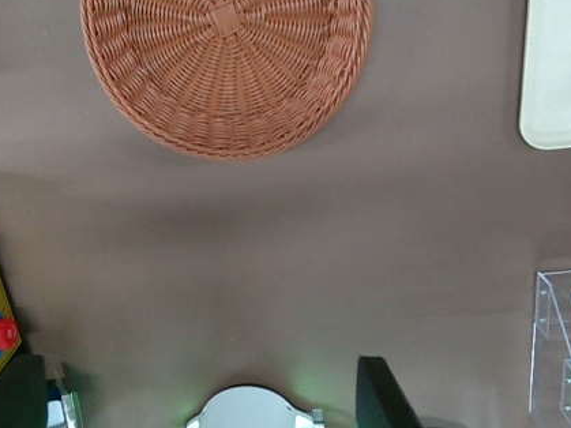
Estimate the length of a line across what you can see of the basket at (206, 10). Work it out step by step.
Real size: about 29.0 cm
Endpoints: (82, 10), (371, 10)
Apparent size = 371 - 82 = 289 px
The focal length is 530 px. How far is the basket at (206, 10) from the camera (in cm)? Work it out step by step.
Depth = focal length * real size / apparent size = 530 * 29.0 / 289 = 53.2 cm
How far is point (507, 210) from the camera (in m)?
0.638
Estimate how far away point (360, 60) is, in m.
0.534
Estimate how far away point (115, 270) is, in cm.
70.5
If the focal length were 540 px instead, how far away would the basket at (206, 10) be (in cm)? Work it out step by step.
Depth = focal length * real size / apparent size = 540 * 29.0 / 289 = 54.2 cm
